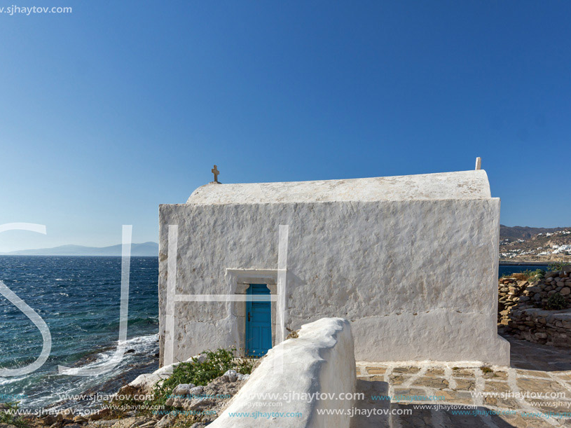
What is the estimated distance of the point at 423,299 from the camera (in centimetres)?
531

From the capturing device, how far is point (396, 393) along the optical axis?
4.11m

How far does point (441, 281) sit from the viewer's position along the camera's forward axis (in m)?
5.26

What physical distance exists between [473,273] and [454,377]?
1.55 m

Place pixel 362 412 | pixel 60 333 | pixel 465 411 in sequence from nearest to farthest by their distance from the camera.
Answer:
pixel 362 412 → pixel 465 411 → pixel 60 333

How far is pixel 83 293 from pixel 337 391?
38.0 meters

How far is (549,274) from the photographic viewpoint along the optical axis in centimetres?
771

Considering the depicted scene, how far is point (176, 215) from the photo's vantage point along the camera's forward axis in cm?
651

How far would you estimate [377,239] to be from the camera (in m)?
5.54

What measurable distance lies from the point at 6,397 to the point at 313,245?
36.8 ft

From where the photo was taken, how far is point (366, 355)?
5452mm

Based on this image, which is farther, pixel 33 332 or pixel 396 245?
pixel 33 332

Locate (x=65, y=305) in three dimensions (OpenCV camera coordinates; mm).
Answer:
(-17871, 7425, 27675)

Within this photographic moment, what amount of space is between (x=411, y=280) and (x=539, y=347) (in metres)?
3.35

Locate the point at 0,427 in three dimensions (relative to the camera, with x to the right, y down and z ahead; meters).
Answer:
(-2.95, 2.22, 3.54)

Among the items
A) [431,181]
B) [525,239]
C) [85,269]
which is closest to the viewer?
[431,181]

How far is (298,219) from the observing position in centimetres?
591

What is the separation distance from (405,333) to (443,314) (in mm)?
665

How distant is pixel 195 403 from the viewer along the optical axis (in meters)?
3.03

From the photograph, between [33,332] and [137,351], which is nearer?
[137,351]

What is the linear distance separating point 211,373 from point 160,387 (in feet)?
2.30

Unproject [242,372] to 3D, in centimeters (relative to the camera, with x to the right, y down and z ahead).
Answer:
(-47, 176, 375)

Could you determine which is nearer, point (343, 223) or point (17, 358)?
point (343, 223)
